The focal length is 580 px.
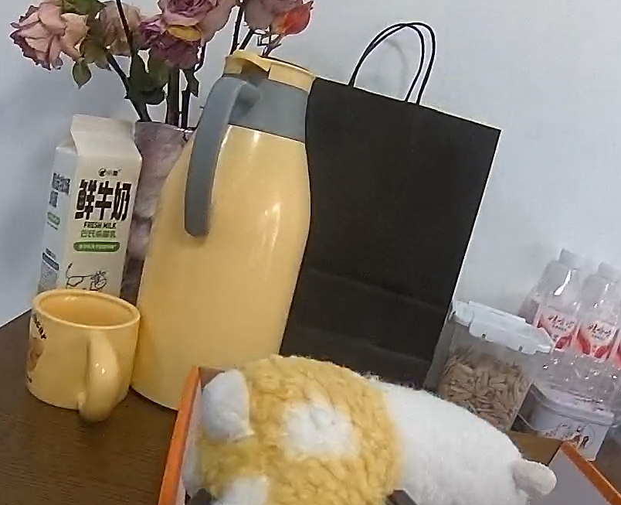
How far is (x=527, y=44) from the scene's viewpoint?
2.203 feet

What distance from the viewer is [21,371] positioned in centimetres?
47.2

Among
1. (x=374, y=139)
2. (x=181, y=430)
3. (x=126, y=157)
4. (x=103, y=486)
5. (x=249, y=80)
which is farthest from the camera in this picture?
(x=374, y=139)

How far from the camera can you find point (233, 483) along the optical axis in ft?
0.408

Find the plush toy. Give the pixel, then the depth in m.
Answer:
(301,503), 0.121 m

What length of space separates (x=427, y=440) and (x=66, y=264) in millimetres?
470

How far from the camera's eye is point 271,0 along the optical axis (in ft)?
1.621

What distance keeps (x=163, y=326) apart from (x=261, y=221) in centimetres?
12.1

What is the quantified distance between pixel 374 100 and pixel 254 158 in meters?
0.193

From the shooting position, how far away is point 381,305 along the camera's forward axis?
610mm

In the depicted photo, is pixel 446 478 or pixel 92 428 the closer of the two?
pixel 446 478

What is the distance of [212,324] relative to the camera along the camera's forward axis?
470mm

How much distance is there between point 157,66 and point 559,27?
496 mm

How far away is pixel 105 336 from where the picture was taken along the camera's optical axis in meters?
0.423

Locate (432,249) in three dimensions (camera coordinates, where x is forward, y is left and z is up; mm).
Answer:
(598, -128, 5)

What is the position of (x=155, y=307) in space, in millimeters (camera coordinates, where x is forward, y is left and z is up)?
(477, 131, -44)

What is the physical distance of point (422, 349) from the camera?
61.2cm

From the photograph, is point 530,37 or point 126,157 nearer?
point 126,157
